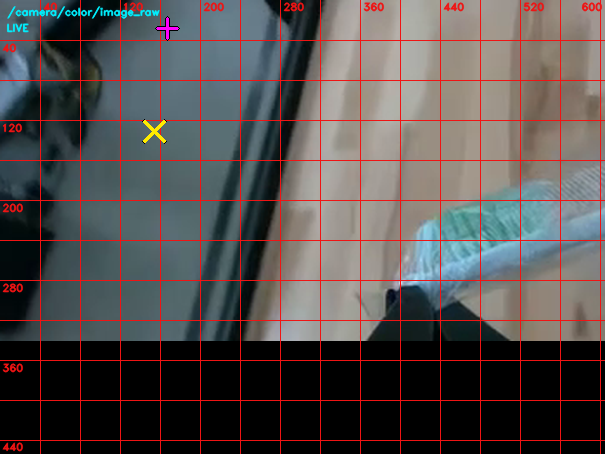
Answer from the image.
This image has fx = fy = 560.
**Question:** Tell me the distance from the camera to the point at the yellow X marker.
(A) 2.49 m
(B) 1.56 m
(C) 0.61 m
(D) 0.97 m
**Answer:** A

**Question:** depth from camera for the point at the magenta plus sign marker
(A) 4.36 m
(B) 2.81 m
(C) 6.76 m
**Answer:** B

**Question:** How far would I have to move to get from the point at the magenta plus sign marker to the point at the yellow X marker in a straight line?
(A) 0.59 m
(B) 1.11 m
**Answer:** A

